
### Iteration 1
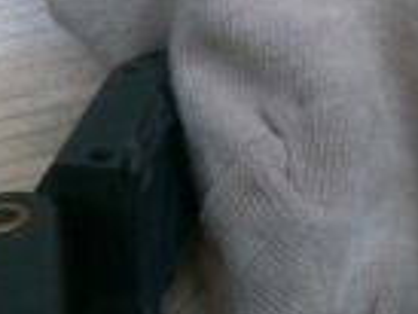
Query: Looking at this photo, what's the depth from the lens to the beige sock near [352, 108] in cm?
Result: 7.8 cm

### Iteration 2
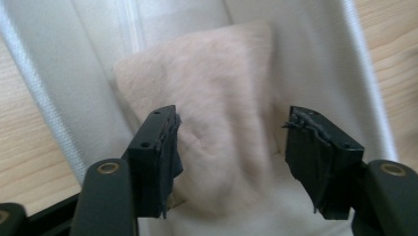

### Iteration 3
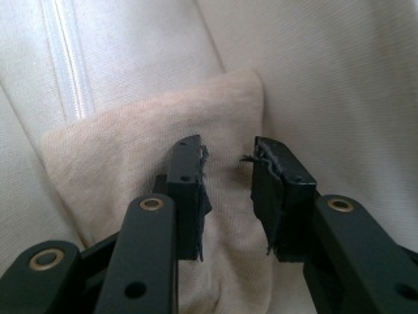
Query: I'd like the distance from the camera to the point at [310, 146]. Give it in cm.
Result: 8.9 cm
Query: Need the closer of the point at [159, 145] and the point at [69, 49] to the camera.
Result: the point at [159, 145]
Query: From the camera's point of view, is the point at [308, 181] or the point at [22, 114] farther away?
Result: the point at [22, 114]
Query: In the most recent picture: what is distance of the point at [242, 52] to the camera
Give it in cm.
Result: 11.8 cm
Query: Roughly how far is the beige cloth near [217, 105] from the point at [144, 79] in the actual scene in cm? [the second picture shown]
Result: 4.6 cm
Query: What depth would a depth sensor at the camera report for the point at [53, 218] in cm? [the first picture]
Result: 6.9 cm
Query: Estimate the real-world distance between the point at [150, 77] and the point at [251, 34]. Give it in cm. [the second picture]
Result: 6.3 cm
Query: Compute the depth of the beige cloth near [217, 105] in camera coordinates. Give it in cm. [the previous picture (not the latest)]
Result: 15.1 cm
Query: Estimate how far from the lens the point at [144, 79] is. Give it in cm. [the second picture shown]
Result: 14.3 cm
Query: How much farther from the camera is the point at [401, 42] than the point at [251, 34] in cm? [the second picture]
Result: 8.3 cm
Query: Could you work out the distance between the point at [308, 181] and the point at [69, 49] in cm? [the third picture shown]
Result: 11.3 cm
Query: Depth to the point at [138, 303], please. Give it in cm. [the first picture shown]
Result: 7.6 cm
